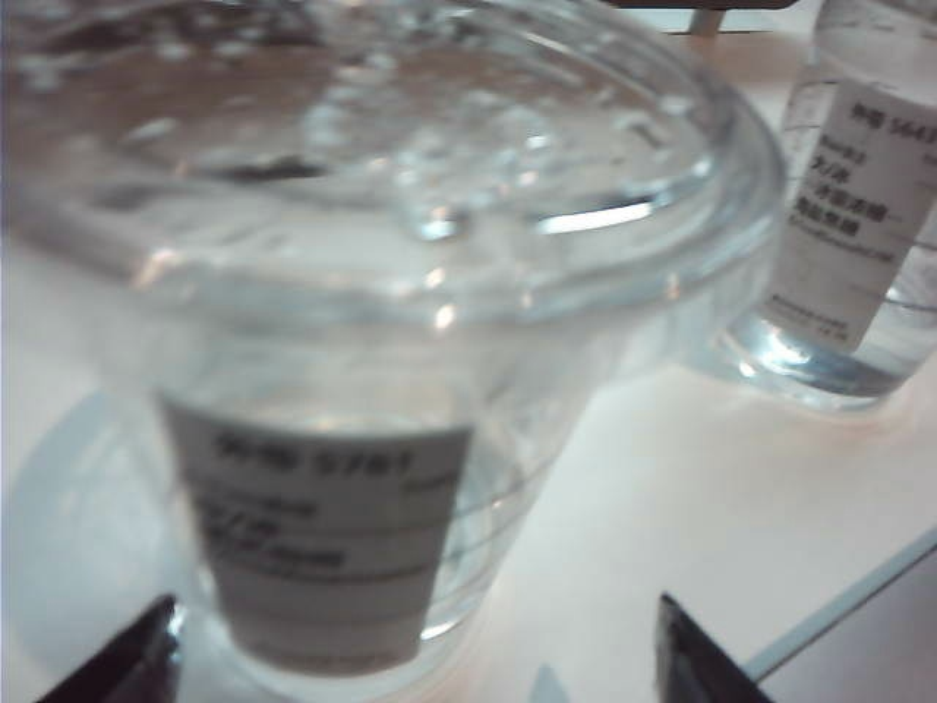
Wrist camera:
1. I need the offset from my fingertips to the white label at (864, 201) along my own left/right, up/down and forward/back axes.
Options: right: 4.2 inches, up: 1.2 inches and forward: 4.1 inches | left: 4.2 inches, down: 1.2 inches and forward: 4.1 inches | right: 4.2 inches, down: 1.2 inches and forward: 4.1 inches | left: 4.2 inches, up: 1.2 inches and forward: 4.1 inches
right: 4.2 inches, up: 1.2 inches and forward: 4.1 inches
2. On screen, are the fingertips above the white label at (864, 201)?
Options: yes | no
no
